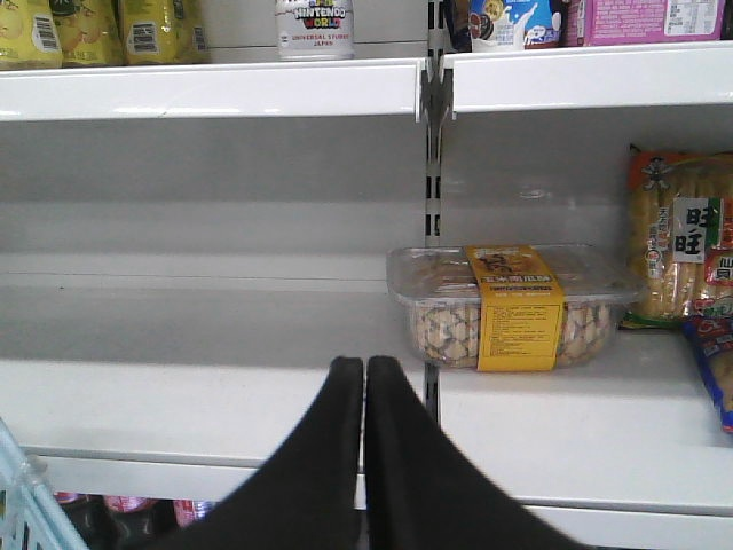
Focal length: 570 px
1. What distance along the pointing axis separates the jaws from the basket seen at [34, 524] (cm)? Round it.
17 cm
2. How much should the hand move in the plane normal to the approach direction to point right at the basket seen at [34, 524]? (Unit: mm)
201 mm left, 206 mm down
